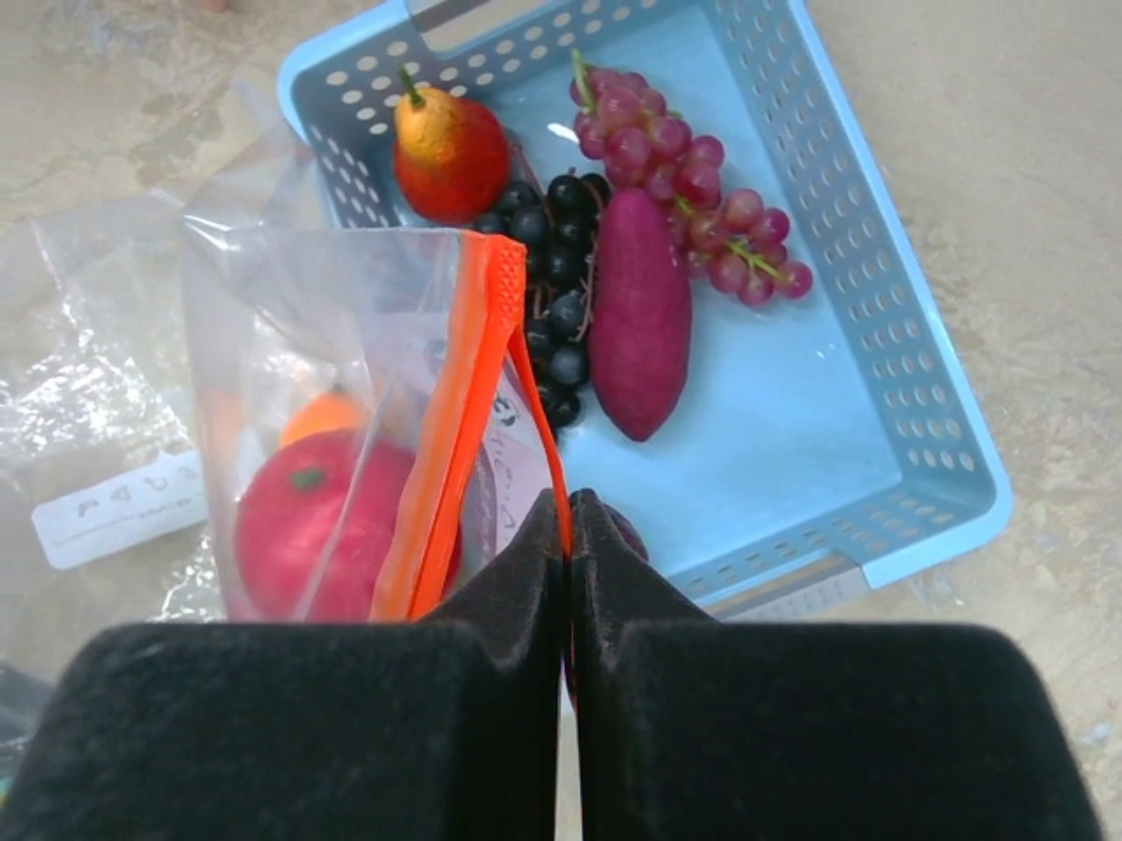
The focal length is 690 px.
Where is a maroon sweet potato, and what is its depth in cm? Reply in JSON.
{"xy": [644, 305], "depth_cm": 30.2}
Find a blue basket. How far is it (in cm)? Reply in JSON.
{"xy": [824, 465], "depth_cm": 34.9}
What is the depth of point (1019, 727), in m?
0.031
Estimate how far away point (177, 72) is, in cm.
37.6
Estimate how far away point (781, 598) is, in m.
0.274
